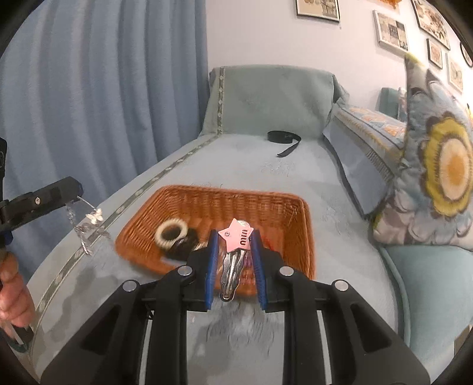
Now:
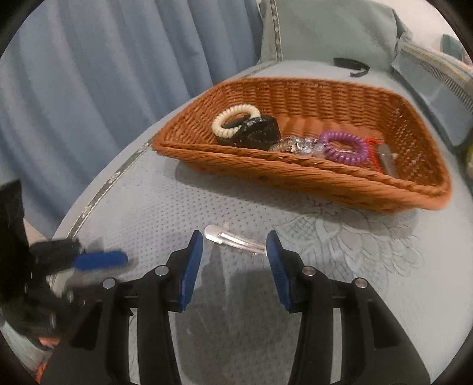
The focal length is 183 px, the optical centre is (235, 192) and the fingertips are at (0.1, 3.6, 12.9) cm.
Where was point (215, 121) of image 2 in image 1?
[157, 232]
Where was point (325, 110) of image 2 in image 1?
[239, 215]
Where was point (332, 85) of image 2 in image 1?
[245, 196]
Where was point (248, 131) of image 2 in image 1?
[179, 246]
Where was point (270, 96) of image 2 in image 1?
[198, 202]
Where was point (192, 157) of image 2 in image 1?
[140, 261]
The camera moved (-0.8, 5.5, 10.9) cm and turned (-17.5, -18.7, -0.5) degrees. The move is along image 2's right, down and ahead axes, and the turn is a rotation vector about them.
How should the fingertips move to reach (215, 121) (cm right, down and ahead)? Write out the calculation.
Match in image 1: (157, 232)
Lens distortion: too large to triangulate
Depth ≈ 19.6 cm
Right of the camera ≈ -2.3 cm
Down from the camera ≈ -8.0 cm
From the fingertips = (right, down, depth) - fingertips = (-2.3, -8.0, 19.6) - (0.1, 3.6, 12.9) = (-2.4, -11.6, 6.7) cm
Between the fingers? no
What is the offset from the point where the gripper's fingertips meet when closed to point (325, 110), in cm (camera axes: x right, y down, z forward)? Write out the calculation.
Match in image 1: (239, 215)
Lens distortion: too large to triangulate
Depth ≈ 21.5 cm
Right of the camera ≈ 12.6 cm
Down from the camera ≈ -11.4 cm
From the fingertips = (right, down, depth) - fingertips = (12.6, -11.4, 21.5) - (0.1, 3.6, 12.9) = (12.5, -15.0, 8.6) cm
Between the fingers? no
